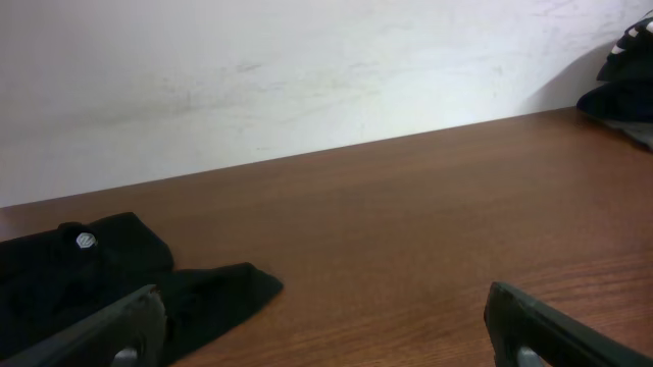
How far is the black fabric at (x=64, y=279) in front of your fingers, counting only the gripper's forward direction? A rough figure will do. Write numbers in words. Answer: Seventeen centimetres.
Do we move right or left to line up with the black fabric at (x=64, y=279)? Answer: Left.
